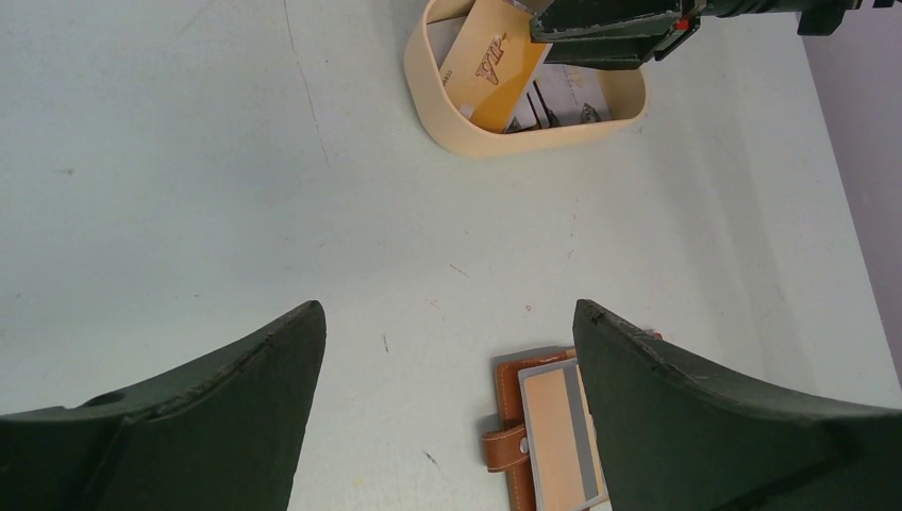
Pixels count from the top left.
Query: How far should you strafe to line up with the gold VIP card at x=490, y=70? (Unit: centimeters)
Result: 2.7 to the right
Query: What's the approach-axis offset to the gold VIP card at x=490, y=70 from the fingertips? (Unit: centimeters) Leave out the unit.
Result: 20.6
